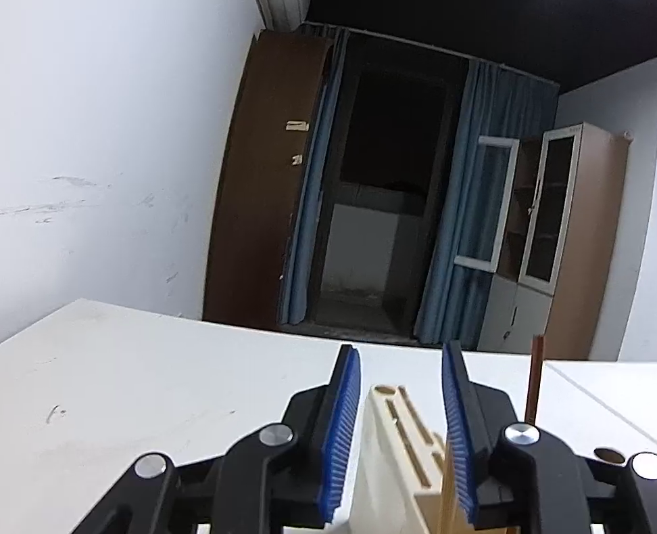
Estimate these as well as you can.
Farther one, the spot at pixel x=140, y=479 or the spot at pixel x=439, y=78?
spot at pixel x=439, y=78
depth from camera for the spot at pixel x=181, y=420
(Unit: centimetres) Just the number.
51.0
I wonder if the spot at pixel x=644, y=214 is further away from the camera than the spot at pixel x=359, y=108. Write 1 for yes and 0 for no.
0
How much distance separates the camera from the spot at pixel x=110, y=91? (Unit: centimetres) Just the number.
89.6
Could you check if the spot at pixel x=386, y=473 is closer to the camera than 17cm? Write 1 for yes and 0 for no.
0
